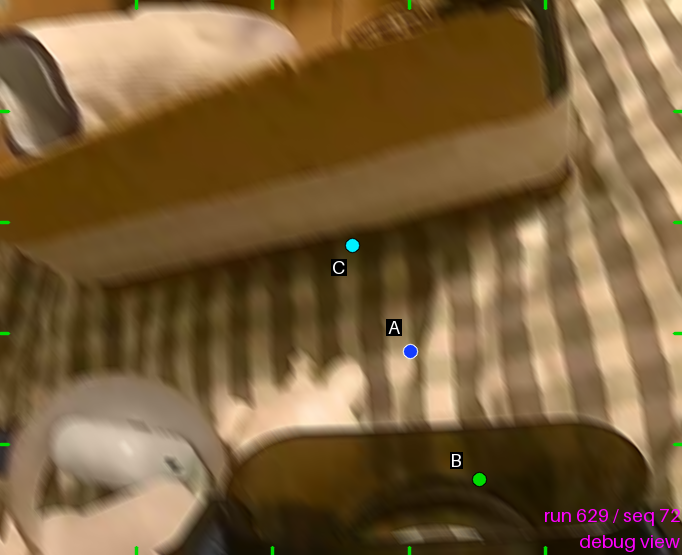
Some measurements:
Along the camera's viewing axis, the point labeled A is 20.6 cm out.
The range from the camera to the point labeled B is 12.2 cm.
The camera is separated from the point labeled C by 24.4 cm.
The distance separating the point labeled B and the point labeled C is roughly 13.6 cm.
